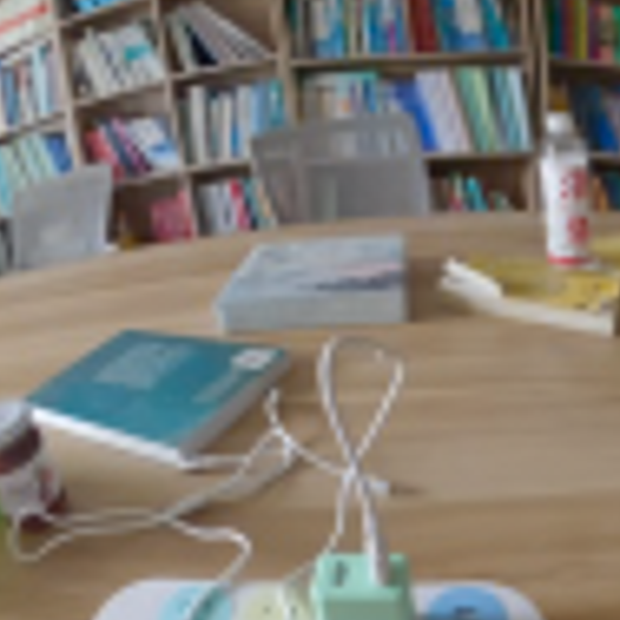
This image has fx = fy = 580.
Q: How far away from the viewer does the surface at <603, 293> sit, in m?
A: 0.586
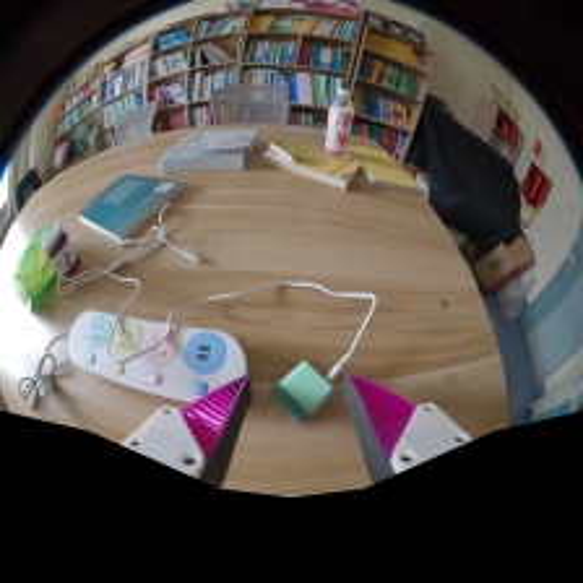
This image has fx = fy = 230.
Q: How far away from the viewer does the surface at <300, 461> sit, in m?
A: 0.166
